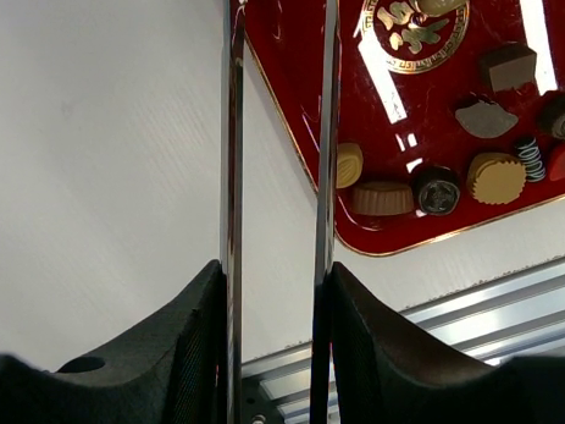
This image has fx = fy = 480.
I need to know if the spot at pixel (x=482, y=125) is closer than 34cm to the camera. Yes
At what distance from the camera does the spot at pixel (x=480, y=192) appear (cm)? 26.5cm
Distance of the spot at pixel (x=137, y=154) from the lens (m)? 0.291m
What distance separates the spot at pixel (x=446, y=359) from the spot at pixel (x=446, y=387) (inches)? 1.3in
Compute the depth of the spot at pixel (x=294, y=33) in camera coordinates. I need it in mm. 251mm
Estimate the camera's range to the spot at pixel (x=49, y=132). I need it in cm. 28.8cm
